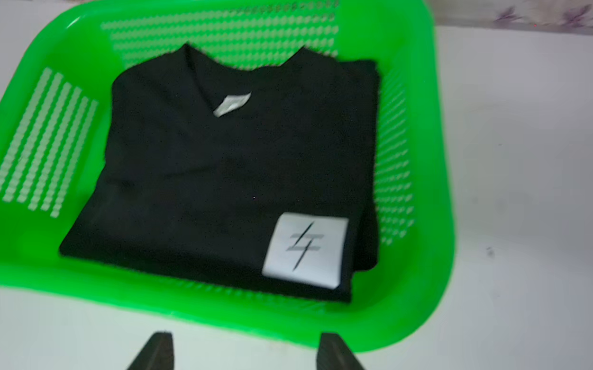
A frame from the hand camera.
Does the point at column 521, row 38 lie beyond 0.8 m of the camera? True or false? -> false
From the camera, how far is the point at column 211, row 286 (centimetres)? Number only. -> 21.9
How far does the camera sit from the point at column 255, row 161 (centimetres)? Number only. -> 29.5
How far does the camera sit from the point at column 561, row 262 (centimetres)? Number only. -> 27.4
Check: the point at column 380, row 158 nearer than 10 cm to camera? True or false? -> false
